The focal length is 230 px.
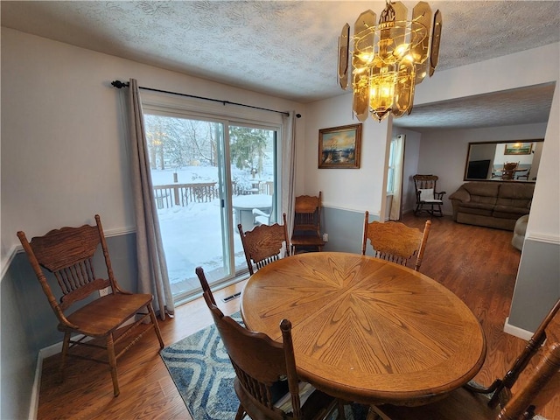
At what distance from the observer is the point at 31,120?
163cm

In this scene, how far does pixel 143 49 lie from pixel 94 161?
96 centimetres

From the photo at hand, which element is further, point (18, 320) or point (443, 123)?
point (443, 123)

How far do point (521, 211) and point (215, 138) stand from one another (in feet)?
20.0

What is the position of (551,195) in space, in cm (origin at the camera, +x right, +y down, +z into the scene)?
(207, -11, 178)

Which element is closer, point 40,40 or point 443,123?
point 40,40

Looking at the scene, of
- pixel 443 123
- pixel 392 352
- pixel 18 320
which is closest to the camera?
pixel 392 352

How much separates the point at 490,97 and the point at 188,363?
14.6ft

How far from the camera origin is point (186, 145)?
247cm

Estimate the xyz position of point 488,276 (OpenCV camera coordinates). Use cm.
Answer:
(268, 86, 301)

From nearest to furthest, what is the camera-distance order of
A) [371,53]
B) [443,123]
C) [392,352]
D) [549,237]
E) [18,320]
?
[392,352], [371,53], [18,320], [549,237], [443,123]

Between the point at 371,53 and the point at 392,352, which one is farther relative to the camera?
the point at 371,53

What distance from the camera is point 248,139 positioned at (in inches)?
116

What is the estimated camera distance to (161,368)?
66.8 inches

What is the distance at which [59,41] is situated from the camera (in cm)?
167

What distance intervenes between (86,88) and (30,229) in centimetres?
113

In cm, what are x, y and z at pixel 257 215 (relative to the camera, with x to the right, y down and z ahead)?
(-31, 8, 325)

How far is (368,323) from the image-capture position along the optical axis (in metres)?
1.04

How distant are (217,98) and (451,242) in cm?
459

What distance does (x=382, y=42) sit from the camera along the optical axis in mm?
1168

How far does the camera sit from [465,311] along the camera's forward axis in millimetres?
1100

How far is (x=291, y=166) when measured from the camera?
3244 mm

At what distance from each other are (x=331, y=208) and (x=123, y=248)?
2504mm
